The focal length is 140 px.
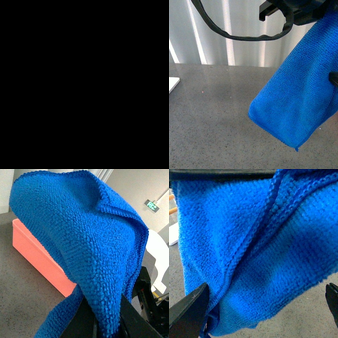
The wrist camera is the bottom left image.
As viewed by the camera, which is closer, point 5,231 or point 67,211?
point 67,211

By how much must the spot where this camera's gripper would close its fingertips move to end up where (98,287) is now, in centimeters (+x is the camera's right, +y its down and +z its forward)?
(-0.4, -0.7, -3.4)

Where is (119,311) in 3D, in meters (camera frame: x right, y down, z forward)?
(0.017, 0.029, 0.068)

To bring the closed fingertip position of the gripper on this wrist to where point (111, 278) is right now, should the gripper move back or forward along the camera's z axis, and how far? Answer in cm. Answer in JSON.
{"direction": "back", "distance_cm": 3.1}

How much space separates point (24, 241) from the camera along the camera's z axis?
0.420 meters

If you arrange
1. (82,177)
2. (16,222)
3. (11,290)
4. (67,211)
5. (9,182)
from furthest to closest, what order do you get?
(9,182)
(16,222)
(11,290)
(82,177)
(67,211)

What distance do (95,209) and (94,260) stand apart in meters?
0.044

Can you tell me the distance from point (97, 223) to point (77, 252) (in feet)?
0.087

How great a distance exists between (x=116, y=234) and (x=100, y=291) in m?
0.043

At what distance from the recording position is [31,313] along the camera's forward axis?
1.206 ft

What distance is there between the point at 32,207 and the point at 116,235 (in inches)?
2.52

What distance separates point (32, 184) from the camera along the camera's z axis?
0.113 m

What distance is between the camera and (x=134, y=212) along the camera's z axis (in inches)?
4.31

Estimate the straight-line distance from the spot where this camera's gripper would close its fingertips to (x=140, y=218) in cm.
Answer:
6.3

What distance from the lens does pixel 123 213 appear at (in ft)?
0.337

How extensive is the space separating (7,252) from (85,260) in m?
0.448

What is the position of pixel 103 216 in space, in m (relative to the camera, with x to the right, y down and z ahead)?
(0.013, -0.026, 0.097)

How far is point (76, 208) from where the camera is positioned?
0.096 meters

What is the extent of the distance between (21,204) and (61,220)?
4.3 centimetres

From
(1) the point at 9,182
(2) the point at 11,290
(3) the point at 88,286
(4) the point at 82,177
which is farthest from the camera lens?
(1) the point at 9,182

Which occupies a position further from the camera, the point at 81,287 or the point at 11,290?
the point at 11,290

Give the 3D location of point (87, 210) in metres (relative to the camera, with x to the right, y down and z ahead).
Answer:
(0.002, -0.029, 0.097)

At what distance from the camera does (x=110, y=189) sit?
11.0cm

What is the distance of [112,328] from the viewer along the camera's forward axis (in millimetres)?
64

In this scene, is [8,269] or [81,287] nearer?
[81,287]

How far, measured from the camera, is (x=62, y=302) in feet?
0.282

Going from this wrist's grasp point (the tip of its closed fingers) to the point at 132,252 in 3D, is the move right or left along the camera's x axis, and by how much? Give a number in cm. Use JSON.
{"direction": "right", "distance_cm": 3.1}
